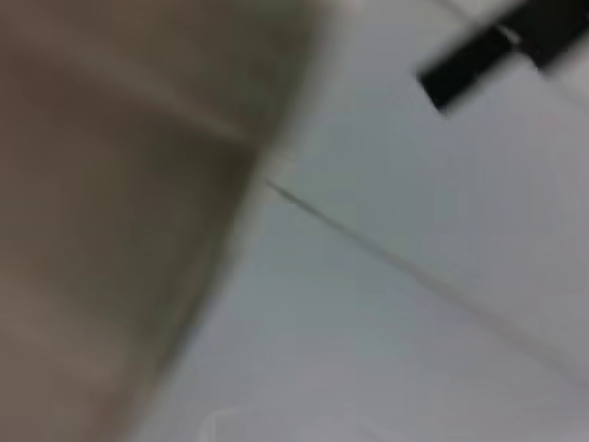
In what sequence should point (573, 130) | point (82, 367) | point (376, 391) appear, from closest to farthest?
point (82, 367)
point (376, 391)
point (573, 130)

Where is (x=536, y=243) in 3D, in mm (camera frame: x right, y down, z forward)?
(273, 25, 649)

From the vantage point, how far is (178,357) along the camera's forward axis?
433mm

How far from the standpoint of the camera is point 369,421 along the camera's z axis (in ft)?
1.563

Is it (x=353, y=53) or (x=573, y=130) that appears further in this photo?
(x=573, y=130)

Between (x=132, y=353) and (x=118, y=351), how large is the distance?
0.010m

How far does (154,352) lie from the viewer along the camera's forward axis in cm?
42.7

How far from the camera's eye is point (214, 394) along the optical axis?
431mm

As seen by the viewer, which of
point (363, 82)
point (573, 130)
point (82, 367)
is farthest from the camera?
point (573, 130)

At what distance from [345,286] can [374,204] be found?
0.099 m

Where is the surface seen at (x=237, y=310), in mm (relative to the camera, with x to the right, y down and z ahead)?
(-46, 73, 466)

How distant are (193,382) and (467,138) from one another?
427mm

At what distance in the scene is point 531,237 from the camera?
650 mm

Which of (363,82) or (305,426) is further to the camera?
(363,82)

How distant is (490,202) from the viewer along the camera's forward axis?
64.5 centimetres

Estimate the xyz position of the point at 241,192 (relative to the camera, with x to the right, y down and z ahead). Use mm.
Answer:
(-48, -26, 514)

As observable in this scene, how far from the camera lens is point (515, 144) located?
70.2 cm

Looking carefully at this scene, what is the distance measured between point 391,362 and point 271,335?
11.5cm

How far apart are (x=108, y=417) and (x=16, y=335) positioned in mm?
84

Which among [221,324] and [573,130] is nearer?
[221,324]

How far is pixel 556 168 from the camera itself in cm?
71.6

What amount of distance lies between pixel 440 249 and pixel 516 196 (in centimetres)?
14.6

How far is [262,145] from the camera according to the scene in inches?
21.44
